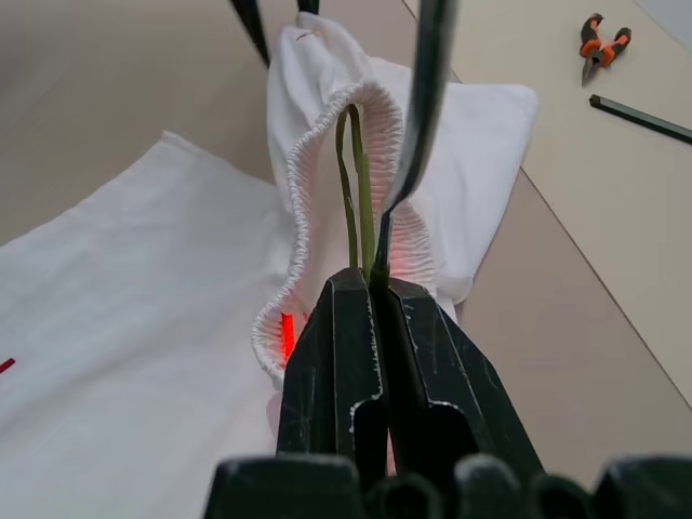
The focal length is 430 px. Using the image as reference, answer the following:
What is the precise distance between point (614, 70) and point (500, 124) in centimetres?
21.7

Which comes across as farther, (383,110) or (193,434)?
(193,434)

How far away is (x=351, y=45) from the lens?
14.7cm

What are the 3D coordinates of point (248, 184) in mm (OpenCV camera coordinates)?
(-62, -50, 290)

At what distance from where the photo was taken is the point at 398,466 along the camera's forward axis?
0.067 m

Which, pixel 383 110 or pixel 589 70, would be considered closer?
pixel 383 110

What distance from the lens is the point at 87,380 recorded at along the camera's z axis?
0.730ft

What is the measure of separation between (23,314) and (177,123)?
0.527 ft

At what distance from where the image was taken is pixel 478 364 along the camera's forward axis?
0.214 feet

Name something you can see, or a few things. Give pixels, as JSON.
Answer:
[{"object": "wire hanger", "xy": [366, 205]}]

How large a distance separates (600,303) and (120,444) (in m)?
0.308

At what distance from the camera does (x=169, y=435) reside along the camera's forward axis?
0.218 m

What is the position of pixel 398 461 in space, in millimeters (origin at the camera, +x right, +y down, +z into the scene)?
(9, 32, 67)

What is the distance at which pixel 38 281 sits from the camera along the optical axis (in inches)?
9.45

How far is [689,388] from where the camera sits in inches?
10.41

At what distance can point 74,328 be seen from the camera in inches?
9.18

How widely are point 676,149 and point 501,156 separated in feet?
0.683

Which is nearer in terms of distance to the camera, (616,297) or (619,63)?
(616,297)
